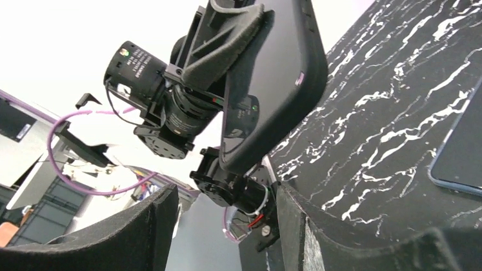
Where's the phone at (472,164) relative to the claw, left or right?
right
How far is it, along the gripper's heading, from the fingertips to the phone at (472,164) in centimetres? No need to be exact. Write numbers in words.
eight centimetres
